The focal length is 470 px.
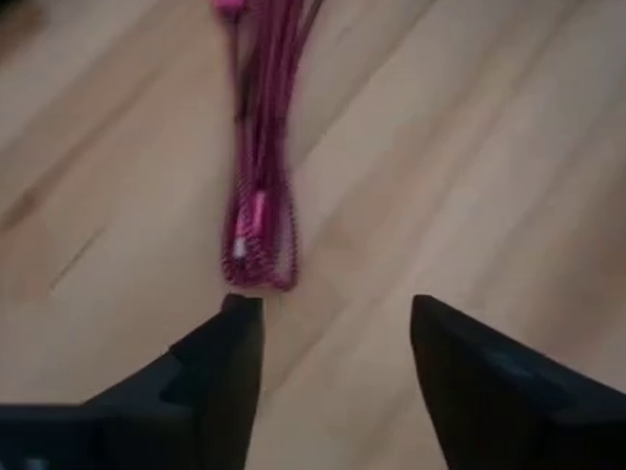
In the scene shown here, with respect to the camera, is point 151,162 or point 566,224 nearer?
point 151,162

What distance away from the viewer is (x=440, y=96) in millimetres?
212

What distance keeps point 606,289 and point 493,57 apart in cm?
11.7

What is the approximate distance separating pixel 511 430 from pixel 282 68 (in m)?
0.167

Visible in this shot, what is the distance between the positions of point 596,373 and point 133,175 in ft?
0.666

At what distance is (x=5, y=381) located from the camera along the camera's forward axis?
0.518 feet

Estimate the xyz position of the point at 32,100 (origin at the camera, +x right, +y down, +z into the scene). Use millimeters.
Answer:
(-112, -54, 184)

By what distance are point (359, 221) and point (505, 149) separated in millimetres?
77

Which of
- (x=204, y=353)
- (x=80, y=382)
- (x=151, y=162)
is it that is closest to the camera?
(x=204, y=353)

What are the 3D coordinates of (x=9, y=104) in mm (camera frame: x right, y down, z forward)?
(-120, -51, 182)

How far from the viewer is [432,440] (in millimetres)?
175

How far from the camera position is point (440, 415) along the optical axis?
3.58 inches

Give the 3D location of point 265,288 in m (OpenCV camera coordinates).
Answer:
(-0.018, 0.021, 0.180)

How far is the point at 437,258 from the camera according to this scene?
193 mm

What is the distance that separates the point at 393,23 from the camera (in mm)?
218

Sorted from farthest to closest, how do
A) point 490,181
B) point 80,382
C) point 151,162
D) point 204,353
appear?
1. point 490,181
2. point 151,162
3. point 80,382
4. point 204,353

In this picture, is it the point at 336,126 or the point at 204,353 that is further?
the point at 336,126

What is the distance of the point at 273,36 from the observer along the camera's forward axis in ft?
0.647

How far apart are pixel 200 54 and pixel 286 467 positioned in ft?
0.553

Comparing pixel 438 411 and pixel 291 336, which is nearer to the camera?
pixel 438 411

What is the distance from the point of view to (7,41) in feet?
0.617

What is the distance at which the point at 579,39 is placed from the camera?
9.15 inches

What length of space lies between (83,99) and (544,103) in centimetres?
20.4
